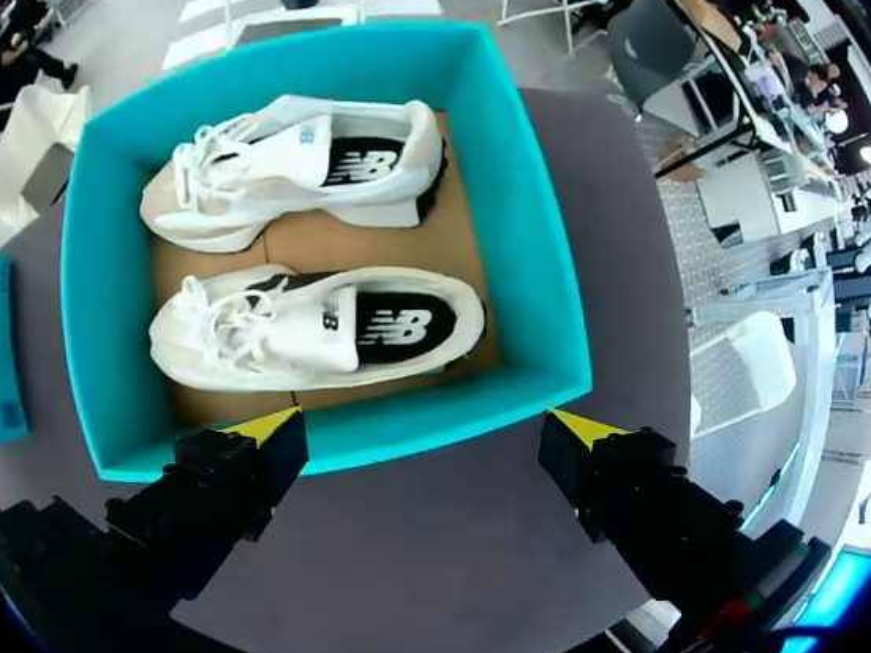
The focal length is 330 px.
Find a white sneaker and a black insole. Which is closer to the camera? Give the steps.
White sneaker: pixel (264, 328), depth ≈ 20.6 cm
Black insole: pixel (400, 324), depth ≈ 26.9 cm
Compare the depths: 20.6 < 26.9
Answer: white sneaker
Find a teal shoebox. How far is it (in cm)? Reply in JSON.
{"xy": [446, 64], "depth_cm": 25.3}
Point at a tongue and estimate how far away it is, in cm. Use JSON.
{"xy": [310, 335], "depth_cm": 20.3}
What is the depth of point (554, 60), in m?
1.31
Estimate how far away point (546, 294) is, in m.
0.23
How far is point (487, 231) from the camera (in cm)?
30.2
